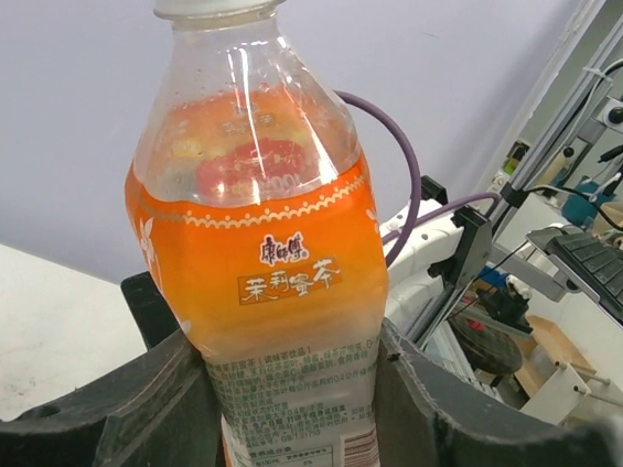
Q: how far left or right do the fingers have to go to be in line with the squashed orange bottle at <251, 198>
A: 0.3 inches left
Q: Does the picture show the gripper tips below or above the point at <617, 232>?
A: below
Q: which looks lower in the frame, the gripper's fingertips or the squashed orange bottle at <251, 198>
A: the gripper's fingertips
